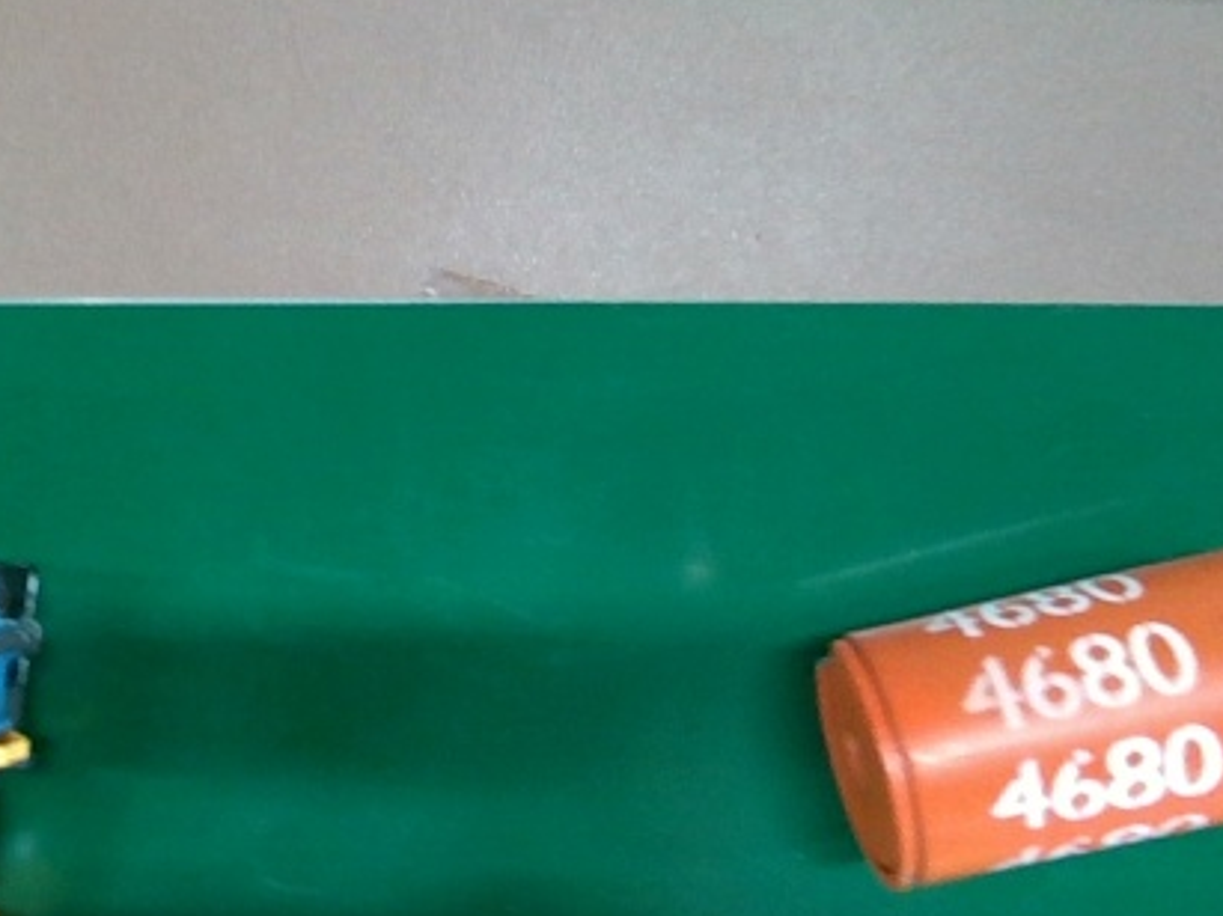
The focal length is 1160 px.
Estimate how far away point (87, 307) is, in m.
0.22
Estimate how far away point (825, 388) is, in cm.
21.2
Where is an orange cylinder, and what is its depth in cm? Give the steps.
Location: (1170, 697)
Edges: (1084, 582), (1139, 841)
Span in the image = sqrt((1139 - 1084)**2 + (841 - 582)**2) = 265 px
True span ~ 4.6 cm
Distance = focal length * true span / span in the image = 1160 * 4.6 / 265 = 20.1 cm
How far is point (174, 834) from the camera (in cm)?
23.0
